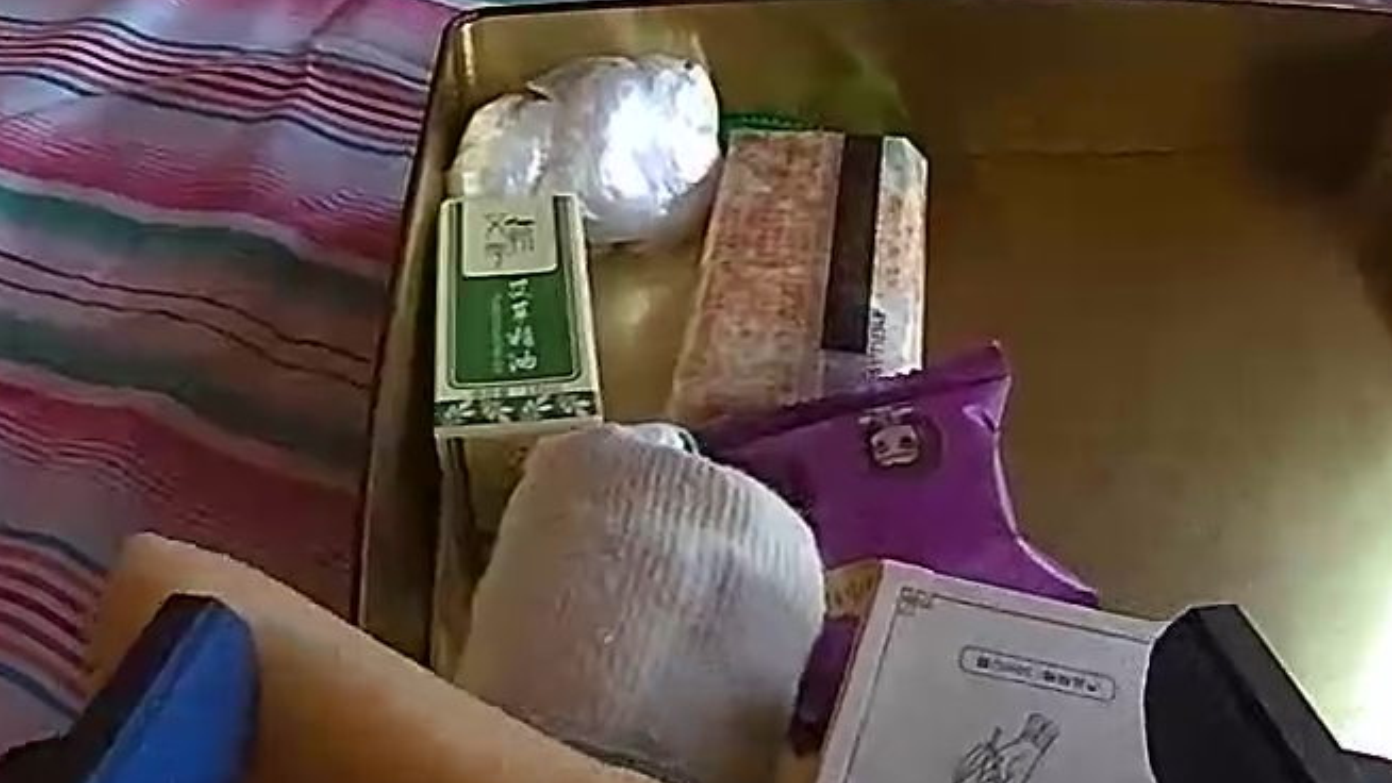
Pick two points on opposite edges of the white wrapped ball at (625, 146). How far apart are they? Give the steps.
Real size ~ 5.6 cm
Endpoints: (492, 102), (714, 176)
Apparent size = sqrt((714 - 492)**2 + (176 - 102)**2) = 234 px
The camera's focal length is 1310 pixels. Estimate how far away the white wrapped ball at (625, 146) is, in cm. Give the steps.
Distance = focal length * real size / apparent size = 1310 * 5.6 / 234 = 31.4 cm
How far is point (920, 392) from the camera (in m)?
0.246
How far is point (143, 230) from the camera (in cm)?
32.1
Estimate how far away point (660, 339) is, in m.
0.294
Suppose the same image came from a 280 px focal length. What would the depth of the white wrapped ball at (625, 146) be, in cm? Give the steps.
Distance = focal length * real size / apparent size = 280 * 5.6 / 234 = 6.7 cm
